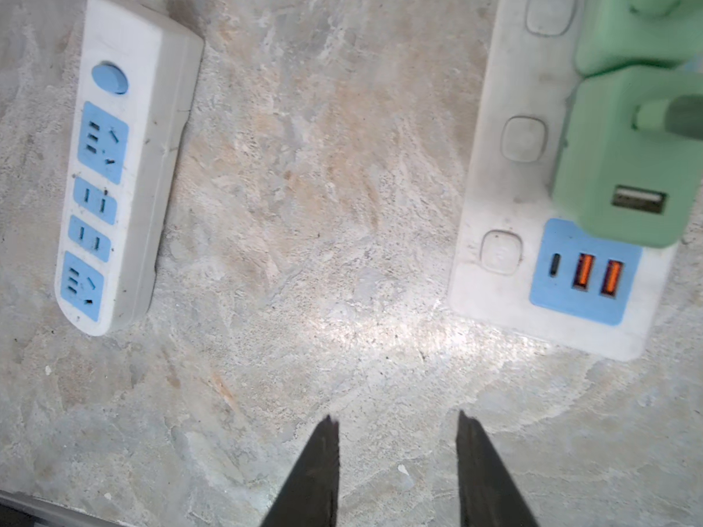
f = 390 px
Would moving the gripper 8 in in its pointing direction leave it still before the white power strip at (139,63)?
Answer: no
What move in the plane normal to the approach direction makes the tool tip face the white power strip at (139,63) head-on?
Answer: Lining the jaws up with the white power strip at (139,63) requires a translation of 5.4 in to the left and 2.5 in up.
